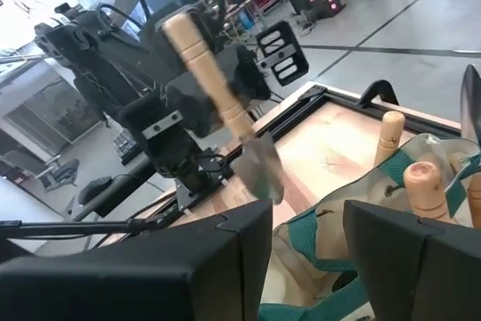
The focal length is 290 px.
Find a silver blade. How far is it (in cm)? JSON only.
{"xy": [476, 106], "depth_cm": 21.4}
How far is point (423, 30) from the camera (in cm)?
258.8
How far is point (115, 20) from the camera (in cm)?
42.2
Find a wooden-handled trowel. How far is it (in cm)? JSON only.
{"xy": [256, 166], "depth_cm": 23.8}
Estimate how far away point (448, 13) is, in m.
2.57
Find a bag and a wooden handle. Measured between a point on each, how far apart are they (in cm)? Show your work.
Bag: at (304, 295), depth: about 26.5 cm
Wooden handle: at (181, 30), depth: about 19.8 cm
Gap across the image: about 23.0 cm
Depth gap = 26.5 - 19.8 = 6.7 cm
Distance = sqrt(gap across the image^2 + depth gap^2) = sqrt(23.0^2 + 6.7^2) = 24.0 cm
